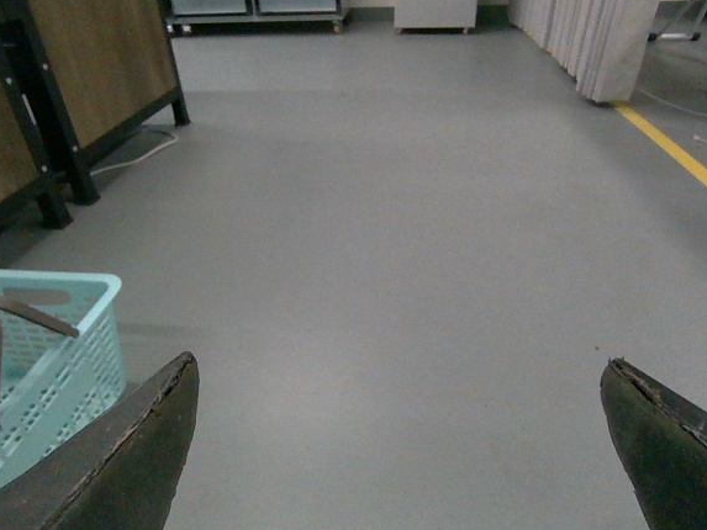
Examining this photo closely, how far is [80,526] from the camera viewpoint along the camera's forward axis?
2.53 inches

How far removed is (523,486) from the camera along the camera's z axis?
2.102ft

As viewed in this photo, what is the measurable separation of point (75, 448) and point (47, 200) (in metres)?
1.352

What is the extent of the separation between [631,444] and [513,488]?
0.630m

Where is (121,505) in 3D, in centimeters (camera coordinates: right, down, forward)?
(-3.4, 3.6, 7.3)

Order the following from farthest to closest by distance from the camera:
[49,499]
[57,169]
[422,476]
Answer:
1. [57,169]
2. [422,476]
3. [49,499]

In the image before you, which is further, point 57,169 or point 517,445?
point 57,169

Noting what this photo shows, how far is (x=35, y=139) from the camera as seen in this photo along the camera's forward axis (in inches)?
44.59

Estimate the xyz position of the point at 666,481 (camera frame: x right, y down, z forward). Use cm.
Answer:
(5.2, 3.6, 8.0)

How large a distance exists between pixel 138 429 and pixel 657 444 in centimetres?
8.5

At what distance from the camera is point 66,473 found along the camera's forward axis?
0.066m

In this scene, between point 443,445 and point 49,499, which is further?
point 443,445

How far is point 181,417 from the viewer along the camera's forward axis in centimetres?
8.9

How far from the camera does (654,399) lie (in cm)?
8.3

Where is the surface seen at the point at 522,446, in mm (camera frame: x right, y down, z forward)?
(239, 258, 689)

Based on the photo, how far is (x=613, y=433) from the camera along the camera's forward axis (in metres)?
0.095

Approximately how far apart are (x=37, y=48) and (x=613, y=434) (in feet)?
4.546

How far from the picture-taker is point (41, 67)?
1131 millimetres

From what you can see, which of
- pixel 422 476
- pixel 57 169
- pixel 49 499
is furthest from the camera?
pixel 57 169

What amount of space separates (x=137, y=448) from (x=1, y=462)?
0.600 metres

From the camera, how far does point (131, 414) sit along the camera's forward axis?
0.077 metres

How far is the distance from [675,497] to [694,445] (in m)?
0.011
